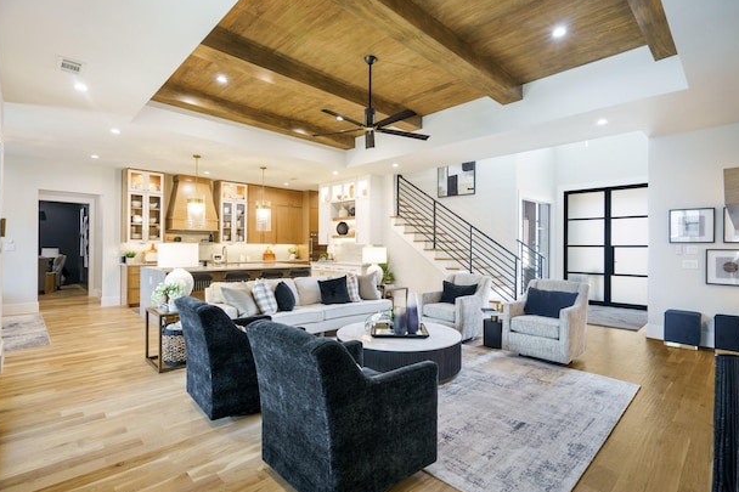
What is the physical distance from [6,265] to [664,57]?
10.4 meters

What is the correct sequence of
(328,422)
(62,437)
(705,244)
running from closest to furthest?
(328,422) → (62,437) → (705,244)

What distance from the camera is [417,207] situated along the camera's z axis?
9.60 m

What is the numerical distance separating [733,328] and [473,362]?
10.8 ft

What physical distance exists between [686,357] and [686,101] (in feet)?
9.69

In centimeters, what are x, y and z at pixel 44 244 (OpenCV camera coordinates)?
(-940, -3, 1124)

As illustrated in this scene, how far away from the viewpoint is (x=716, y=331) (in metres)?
4.74

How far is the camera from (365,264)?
796cm

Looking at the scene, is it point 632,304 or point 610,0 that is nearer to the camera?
point 610,0

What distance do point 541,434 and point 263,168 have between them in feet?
22.2

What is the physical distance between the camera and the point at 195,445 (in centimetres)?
262

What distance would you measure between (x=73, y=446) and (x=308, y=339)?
6.83ft

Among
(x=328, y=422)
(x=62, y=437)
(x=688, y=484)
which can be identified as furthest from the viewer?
(x=62, y=437)

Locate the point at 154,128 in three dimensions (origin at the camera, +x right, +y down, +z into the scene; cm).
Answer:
(-291, -160, 526)

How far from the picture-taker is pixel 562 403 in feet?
10.7

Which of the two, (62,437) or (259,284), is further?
(259,284)

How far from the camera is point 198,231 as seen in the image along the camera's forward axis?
31.3 feet

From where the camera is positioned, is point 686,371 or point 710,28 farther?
point 686,371

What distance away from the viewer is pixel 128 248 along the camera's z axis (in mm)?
8379

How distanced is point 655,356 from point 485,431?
3.21 m

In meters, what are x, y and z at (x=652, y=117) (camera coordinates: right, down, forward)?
(3.34, -1.52, 4.50)

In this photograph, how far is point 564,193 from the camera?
29.2ft

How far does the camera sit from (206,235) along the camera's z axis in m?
9.68
